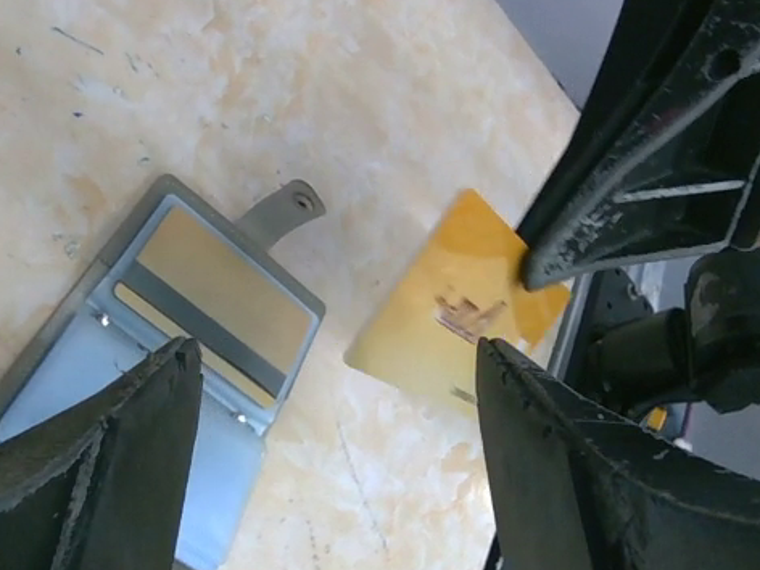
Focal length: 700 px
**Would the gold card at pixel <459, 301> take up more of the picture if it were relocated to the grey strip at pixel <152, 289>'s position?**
no

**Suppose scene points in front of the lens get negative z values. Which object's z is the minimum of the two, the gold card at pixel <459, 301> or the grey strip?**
the grey strip

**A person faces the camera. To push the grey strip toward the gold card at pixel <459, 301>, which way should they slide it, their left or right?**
left

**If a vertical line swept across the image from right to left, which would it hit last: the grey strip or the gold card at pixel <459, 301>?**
the grey strip

